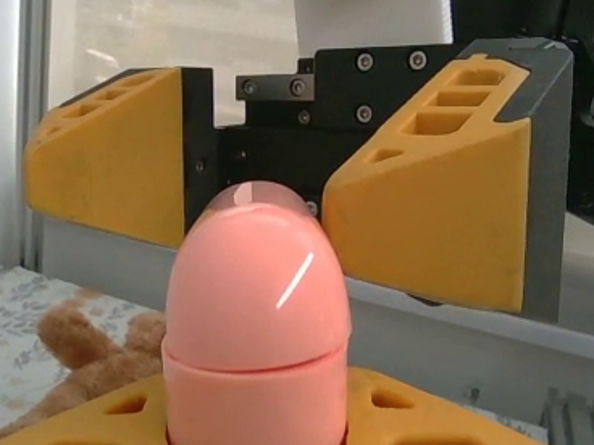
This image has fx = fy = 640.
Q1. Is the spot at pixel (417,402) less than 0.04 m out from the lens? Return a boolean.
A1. false

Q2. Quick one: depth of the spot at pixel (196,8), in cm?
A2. It's about 80.4 cm away.

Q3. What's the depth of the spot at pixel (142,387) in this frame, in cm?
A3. Maybe 8.6 cm.

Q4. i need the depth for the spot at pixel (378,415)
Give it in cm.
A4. I'd say 8.2 cm.

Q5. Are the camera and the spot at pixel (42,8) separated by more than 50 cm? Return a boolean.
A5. true

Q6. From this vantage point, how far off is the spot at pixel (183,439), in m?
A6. Estimated at 0.070 m.

